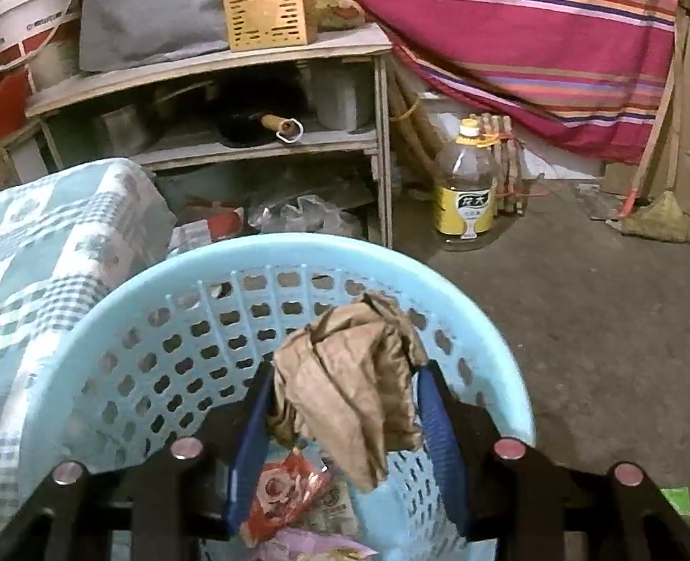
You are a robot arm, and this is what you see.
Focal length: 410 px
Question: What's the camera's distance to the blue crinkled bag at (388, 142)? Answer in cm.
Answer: no blue crinkled bag in view

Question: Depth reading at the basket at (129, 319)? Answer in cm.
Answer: 23cm

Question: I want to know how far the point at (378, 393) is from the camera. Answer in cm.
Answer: 11cm

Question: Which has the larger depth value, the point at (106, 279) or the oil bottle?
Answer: the oil bottle

